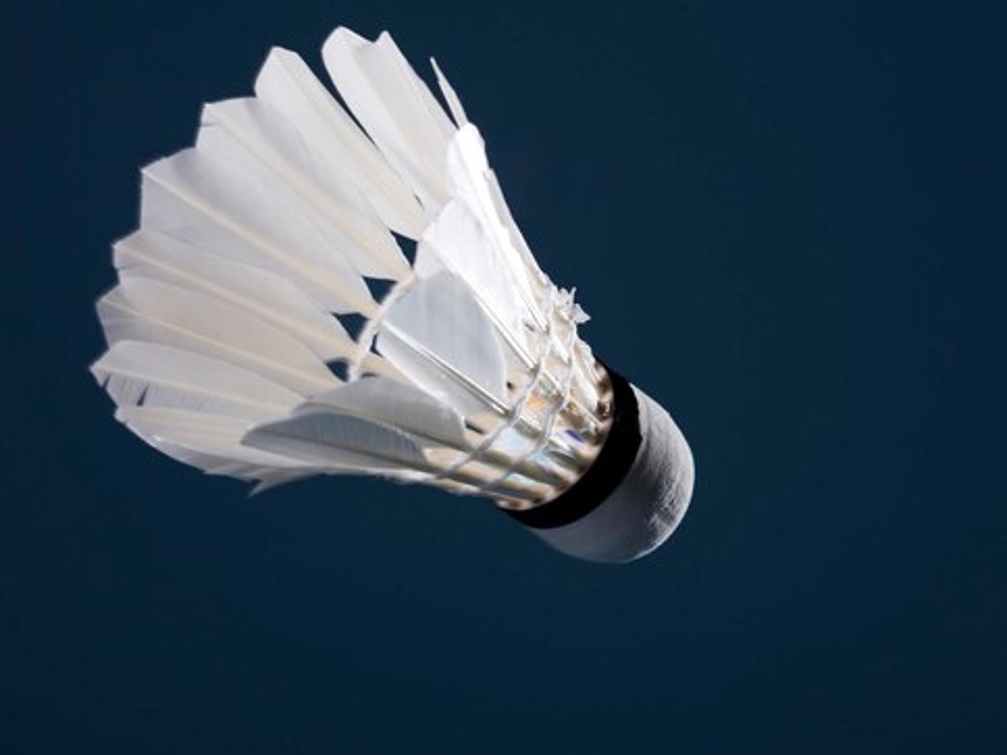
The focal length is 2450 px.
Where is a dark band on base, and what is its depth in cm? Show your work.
Pixel: (600, 466)
Edge pixels: (541, 529), (637, 400)
Apparent size = sqrt((637 - 541)^2 + (529 - 400)^2) = 161 px
Physical size ≈ 2.3 cm
Distance = focal length * physical size / apparent size = 2450 * 2.3 / 161 = 35.0 cm
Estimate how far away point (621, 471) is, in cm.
34.7
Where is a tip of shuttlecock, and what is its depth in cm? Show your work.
Pixel: (623, 487)
Edge pixels: (575, 556), (670, 419)
Apparent size = sqrt((670 - 575)^2 + (556 - 419)^2) = 167 px
Physical size ≈ 2.4 cm
Distance = focal length * physical size / apparent size = 2450 * 2.4 / 167 = 35.2 cm
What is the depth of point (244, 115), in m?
0.32
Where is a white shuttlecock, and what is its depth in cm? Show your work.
Pixel: (388, 350)
Edge pixels: (142, 171), (679, 516)
Apparent size = sqrt((679 - 142)^2 + (516 - 171)^2) = 638 px
Physical size ≈ 8.6 cm
Distance = focal length * physical size / apparent size = 2450 * 8.6 / 638 = 33.0 cm
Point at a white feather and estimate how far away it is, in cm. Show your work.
Pixel: (211, 333)
Edge pixels: (105, 296), (338, 381)
Apparent size = sqrt((338 - 105)^2 + (381 - 296)^2) = 248 px
Physical size ≈ 3.4 cm
Distance = focal length * physical size / apparent size = 2450 * 3.4 / 248 = 33.6 cm
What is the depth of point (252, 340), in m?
0.33
